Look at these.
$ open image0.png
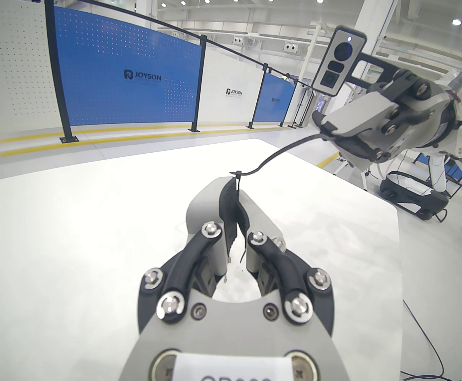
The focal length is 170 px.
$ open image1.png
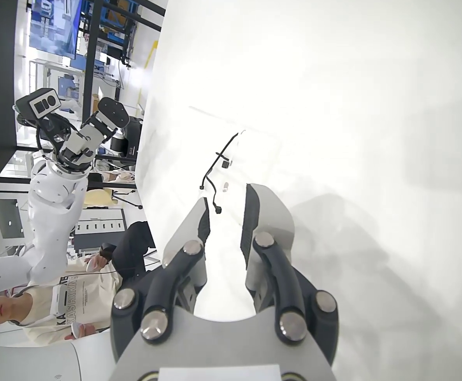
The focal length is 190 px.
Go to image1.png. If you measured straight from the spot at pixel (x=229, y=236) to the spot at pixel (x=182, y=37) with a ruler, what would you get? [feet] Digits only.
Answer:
1.2
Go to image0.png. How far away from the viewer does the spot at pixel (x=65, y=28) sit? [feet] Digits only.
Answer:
3.7
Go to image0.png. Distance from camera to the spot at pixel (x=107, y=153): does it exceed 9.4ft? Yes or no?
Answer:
no
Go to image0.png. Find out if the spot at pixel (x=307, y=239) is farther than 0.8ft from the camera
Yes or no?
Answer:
yes
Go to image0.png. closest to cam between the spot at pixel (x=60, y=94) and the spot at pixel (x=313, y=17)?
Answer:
spot at pixel (x=60, y=94)
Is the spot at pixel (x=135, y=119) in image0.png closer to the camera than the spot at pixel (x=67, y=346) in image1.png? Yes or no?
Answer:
no
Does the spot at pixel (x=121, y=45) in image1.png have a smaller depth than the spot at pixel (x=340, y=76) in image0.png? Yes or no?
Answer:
no
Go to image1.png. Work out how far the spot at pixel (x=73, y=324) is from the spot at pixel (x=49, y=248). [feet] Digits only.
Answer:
2.4
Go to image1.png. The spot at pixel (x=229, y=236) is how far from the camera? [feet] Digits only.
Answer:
0.7
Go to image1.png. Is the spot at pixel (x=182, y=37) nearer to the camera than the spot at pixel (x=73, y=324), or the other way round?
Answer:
spot at pixel (x=182, y=37)
